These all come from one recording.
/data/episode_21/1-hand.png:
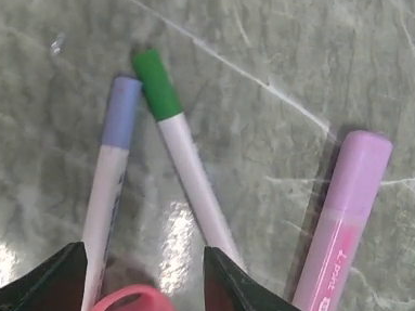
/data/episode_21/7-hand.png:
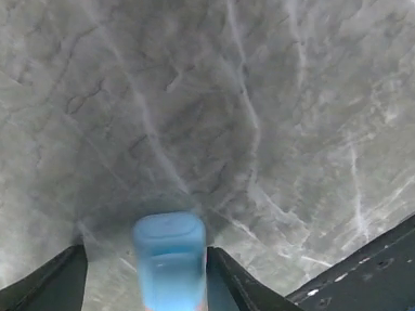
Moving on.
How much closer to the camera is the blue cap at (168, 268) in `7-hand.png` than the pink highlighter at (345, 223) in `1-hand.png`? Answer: 2.8 inches
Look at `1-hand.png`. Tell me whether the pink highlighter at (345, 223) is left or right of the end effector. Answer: Right
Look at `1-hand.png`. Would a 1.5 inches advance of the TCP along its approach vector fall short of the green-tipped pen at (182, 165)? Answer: Yes
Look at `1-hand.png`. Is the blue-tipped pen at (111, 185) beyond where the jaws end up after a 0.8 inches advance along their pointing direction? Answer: Yes
